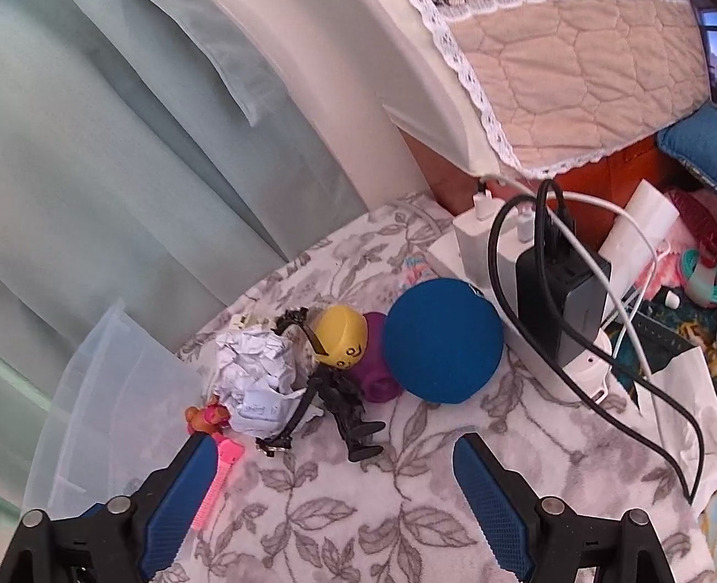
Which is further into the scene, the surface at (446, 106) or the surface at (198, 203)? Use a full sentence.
Of the surface at (446, 106) and the surface at (198, 203), the camera is farther from the surface at (198, 203).
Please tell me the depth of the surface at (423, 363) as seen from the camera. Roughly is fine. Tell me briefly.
The depth at the surface at (423, 363) is 19 centimetres.
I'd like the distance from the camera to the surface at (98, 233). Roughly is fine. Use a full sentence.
The estimated depth of the surface at (98, 233) from the camera is 34 centimetres.
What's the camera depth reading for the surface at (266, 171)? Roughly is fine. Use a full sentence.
In this image, the depth of the surface at (266, 171) is roughly 37 centimetres.
